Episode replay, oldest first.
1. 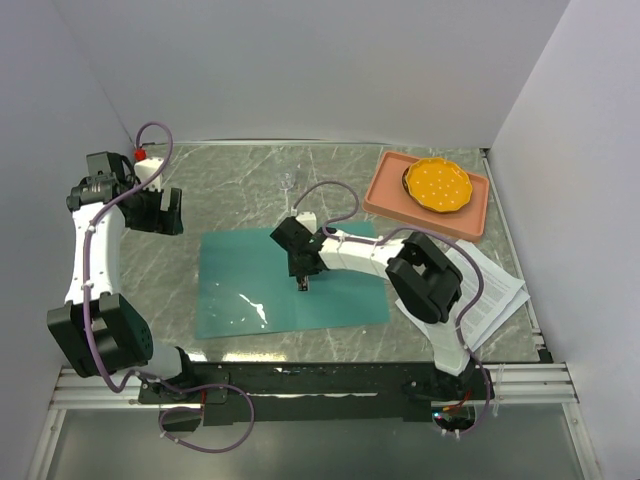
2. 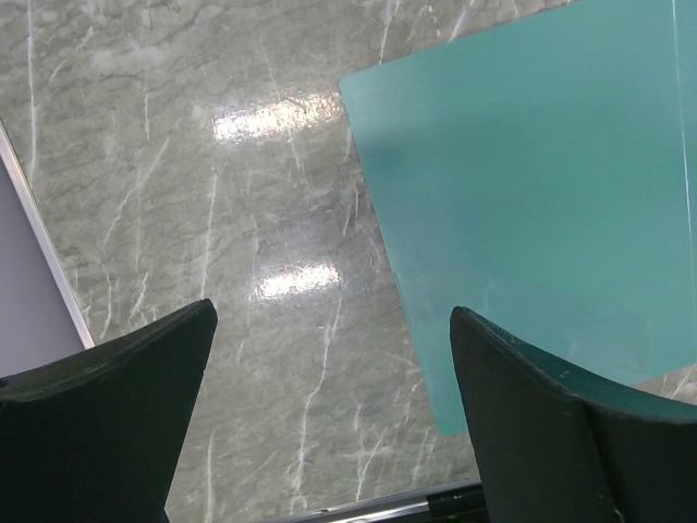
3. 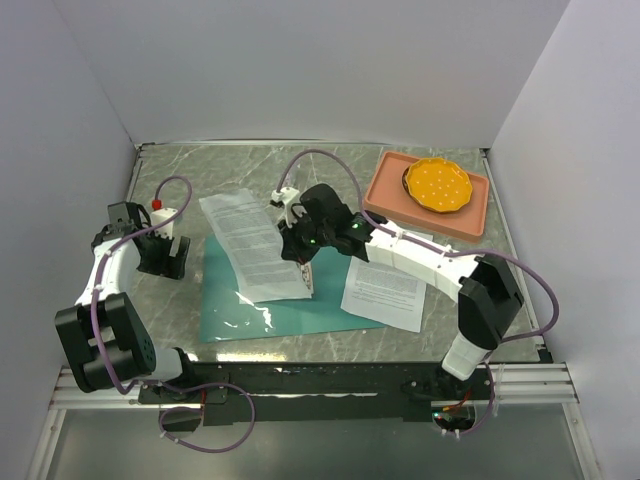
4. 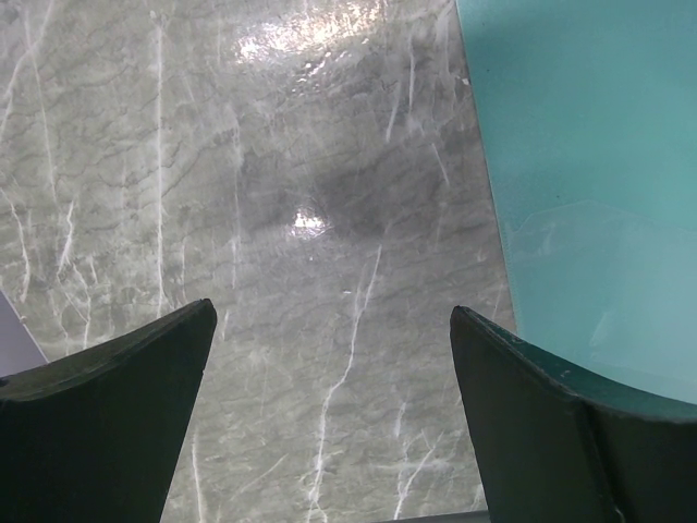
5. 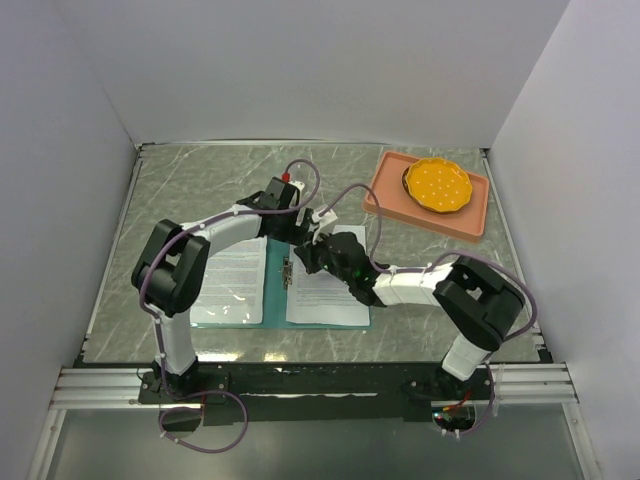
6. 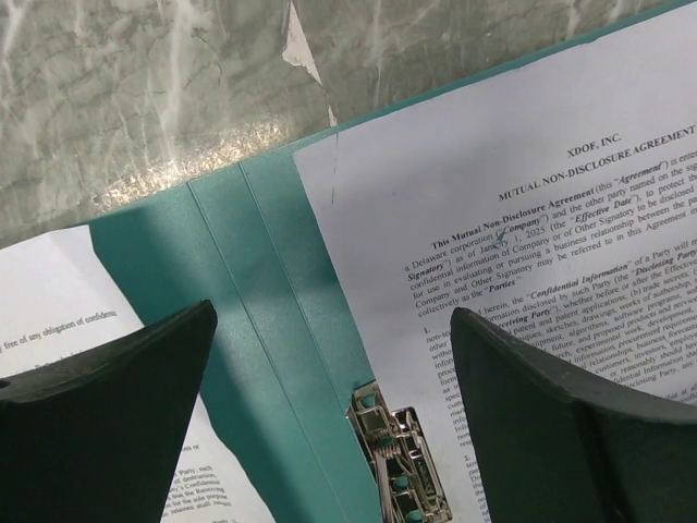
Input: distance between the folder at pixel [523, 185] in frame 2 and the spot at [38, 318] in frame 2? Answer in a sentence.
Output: They're about 38.5 centimeters apart.
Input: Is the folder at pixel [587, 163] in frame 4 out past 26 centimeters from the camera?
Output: no
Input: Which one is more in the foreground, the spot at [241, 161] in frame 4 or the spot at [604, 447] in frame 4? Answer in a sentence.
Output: That would be the spot at [604, 447] in frame 4.
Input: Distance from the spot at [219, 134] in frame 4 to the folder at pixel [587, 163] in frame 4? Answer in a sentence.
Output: I get 16.1 centimeters.
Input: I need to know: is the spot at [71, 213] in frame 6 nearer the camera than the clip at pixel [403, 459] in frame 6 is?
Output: yes
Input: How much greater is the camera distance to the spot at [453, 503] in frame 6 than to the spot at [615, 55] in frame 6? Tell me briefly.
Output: By about 5.5 centimeters.
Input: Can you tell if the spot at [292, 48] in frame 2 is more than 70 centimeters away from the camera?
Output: no
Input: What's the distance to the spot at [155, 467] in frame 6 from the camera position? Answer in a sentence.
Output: The spot at [155, 467] in frame 6 sits about 10.7 centimeters away.
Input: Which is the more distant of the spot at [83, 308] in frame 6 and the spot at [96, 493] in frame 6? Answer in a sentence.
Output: I think the spot at [83, 308] in frame 6.
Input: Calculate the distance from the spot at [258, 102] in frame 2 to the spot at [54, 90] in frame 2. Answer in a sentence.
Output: It's about 13.7 centimeters.
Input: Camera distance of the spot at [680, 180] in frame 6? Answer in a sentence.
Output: I'd say 16.6 centimeters.
